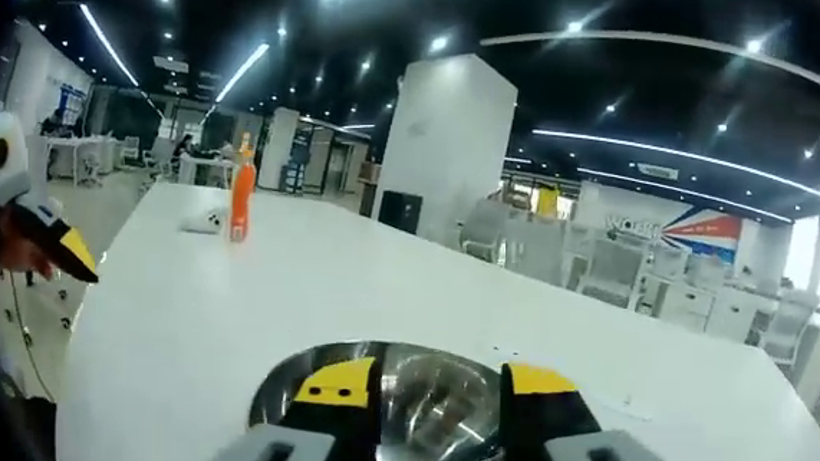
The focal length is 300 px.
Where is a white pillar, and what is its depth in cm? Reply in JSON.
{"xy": [454, 108], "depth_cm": 310.7}
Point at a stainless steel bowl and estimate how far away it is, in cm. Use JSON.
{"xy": [438, 450], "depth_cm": 18.2}
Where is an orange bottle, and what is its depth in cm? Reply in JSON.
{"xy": [244, 181], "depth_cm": 64.0}
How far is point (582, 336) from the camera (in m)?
0.578
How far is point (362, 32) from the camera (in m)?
3.247
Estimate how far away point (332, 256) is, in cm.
78.6
